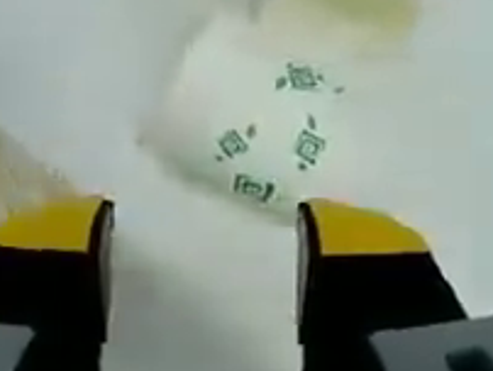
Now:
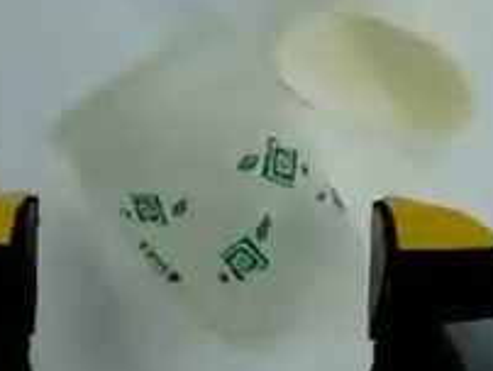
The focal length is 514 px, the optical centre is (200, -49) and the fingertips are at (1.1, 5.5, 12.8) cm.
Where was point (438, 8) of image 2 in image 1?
out of view
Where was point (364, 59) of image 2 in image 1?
[328, 9]
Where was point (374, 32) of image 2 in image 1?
out of view
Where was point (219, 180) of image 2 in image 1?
[268, 103]
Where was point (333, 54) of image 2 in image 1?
[302, 15]
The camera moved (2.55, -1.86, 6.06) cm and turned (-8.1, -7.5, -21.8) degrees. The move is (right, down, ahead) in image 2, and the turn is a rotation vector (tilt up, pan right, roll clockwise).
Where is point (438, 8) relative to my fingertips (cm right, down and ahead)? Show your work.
In image 1: out of view, so can't triangulate
Depth ≈ 14.1 cm
Right of the camera ≈ 7.1 cm
Down from the camera ≈ 1.7 cm
Offset = (right, down, depth) − fingertips = (7.1, 1.7, 14.1) − (1.1, 5.5, 12.8) = (6.0, -3.8, 1.3) cm
Between the fingers? no
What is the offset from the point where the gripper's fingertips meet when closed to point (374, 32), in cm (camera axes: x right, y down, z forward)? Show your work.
In image 1: out of view, so can't triangulate
Depth ≈ 14.3 cm
Right of the camera ≈ 5.1 cm
Down from the camera ≈ 2.4 cm
Offset = (right, down, depth) − fingertips = (5.1, 2.4, 14.3) − (1.1, 5.5, 12.8) = (4.0, -3.1, 1.5) cm
Between the fingers? no
